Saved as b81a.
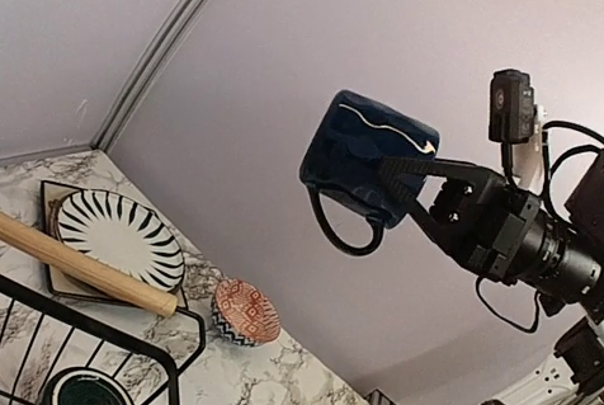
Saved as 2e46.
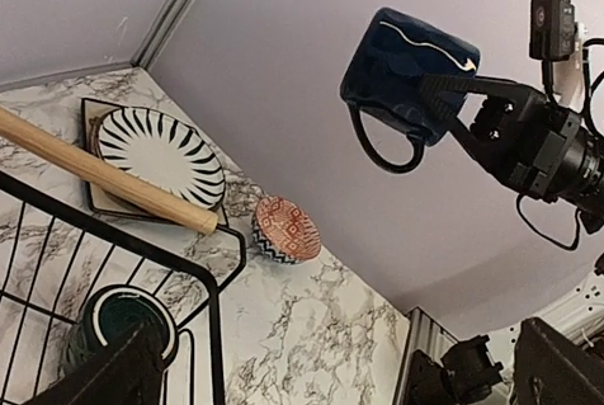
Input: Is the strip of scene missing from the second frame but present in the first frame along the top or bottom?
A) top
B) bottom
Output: A
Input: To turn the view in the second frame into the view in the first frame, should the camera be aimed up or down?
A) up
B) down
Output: A
